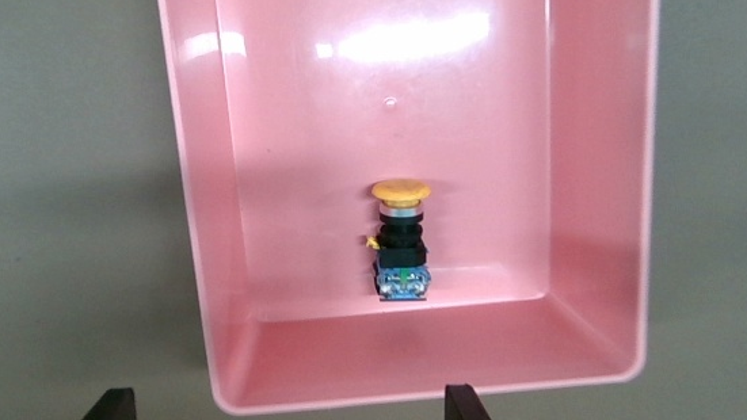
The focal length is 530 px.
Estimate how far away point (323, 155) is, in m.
0.362
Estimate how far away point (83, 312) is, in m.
0.382
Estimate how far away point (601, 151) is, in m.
0.305
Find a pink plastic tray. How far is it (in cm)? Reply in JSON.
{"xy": [450, 33], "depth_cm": 34.5}
